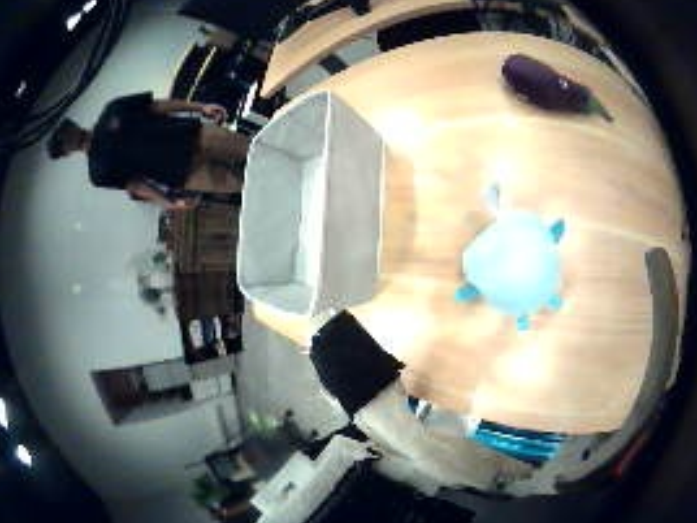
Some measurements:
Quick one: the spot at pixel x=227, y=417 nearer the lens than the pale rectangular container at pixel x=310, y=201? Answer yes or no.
No

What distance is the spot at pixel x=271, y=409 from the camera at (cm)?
194 cm

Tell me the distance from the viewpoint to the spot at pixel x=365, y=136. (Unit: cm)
30 cm

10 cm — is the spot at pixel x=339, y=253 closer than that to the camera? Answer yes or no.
No

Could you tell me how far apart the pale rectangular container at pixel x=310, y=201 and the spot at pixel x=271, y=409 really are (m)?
2.63 m

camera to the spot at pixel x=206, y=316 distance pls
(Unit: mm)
1876 mm

